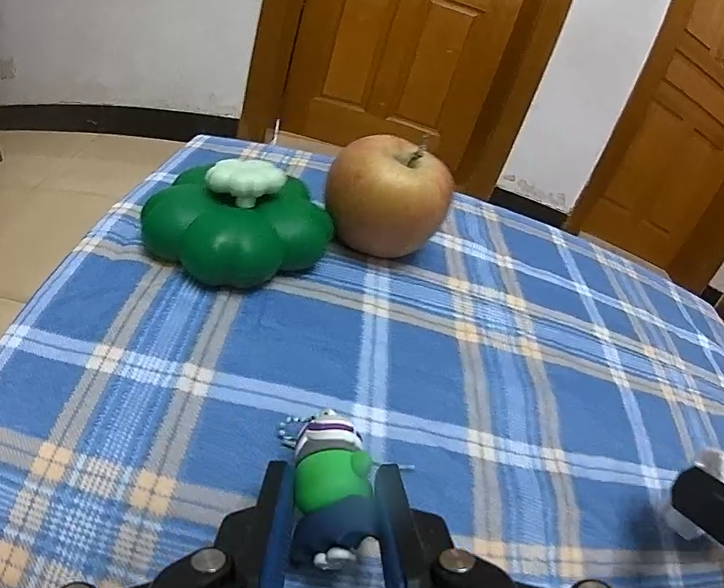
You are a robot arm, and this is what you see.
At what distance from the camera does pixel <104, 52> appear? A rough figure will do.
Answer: Approximately 53 in.
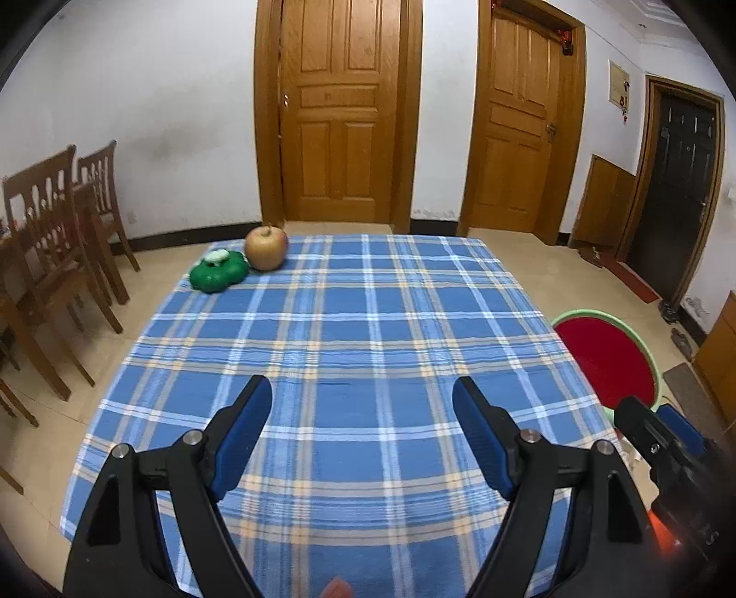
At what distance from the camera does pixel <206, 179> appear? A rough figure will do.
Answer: Approximately 59 in.
